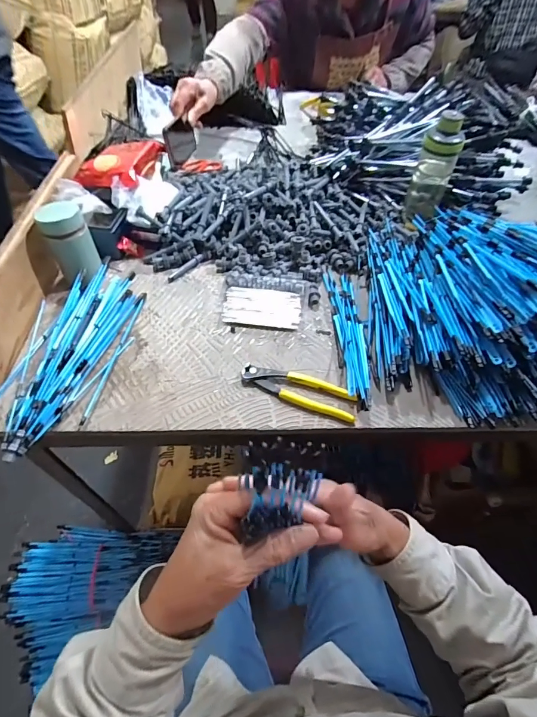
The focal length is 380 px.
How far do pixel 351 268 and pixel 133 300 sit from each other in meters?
0.37

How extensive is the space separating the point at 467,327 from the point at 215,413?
1.171ft

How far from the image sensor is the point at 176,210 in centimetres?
69.8

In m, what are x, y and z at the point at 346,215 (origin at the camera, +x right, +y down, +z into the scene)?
(0.149, -0.264, 0.736)

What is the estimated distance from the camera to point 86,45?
1855 millimetres

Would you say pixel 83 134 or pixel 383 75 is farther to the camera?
pixel 383 75

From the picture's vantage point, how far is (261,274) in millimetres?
657

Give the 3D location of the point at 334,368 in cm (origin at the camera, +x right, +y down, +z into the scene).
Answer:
(9.8, 1.8, 55.2)

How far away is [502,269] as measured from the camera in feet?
1.71

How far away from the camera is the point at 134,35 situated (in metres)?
1.05

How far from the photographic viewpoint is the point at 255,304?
63.0 centimetres

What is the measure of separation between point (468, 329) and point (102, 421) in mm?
497

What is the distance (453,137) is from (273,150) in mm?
402

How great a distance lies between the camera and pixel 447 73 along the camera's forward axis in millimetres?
1779

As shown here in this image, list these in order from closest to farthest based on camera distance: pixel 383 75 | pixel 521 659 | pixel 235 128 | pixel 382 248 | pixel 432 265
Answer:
pixel 521 659 < pixel 432 265 < pixel 382 248 < pixel 235 128 < pixel 383 75

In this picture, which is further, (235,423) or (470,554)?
(235,423)

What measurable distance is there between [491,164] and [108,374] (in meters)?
0.83

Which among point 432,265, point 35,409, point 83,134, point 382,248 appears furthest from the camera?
point 83,134

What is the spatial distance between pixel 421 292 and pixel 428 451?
71.3cm

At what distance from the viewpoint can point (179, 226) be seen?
0.69 metres

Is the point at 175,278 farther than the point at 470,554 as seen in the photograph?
Yes

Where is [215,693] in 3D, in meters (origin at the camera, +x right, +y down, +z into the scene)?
(-0.066, 0.417, 0.427)

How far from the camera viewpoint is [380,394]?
52.2 centimetres
